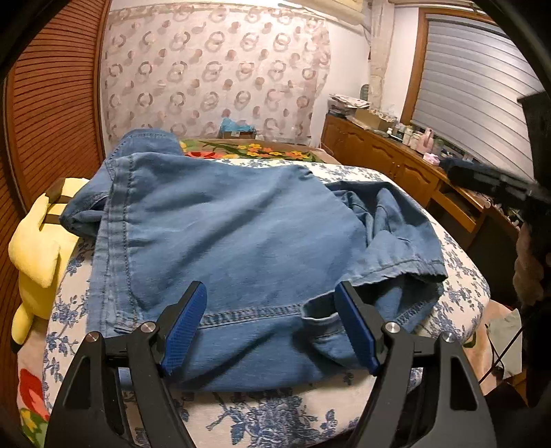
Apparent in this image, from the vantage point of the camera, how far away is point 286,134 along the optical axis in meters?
2.06

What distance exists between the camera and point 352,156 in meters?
1.82

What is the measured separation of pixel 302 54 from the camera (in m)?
1.53

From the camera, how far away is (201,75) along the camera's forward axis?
4.782 ft

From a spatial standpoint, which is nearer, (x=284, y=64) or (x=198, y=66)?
(x=198, y=66)

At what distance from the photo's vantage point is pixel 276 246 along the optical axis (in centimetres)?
18.9

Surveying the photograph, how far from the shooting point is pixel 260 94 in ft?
5.72

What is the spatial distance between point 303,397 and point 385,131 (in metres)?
2.03

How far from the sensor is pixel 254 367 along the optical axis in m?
0.12

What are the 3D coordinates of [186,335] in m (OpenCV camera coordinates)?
(-0.038, 0.046, 0.083)

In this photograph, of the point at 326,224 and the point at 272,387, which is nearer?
the point at 272,387

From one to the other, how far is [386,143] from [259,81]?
4.176ft

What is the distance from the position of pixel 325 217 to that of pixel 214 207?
0.12 metres

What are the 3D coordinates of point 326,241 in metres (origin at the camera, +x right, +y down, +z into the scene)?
(0.054, 0.009, 0.203)

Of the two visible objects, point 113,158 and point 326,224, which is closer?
point 326,224

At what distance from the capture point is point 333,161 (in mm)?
1423

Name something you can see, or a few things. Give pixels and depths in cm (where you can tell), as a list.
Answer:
- pants (241, 248): 18.0 cm
- blue-flowered bedspread (458, 276)
- yellow plush toy (37, 241)

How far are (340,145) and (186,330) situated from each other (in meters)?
2.21
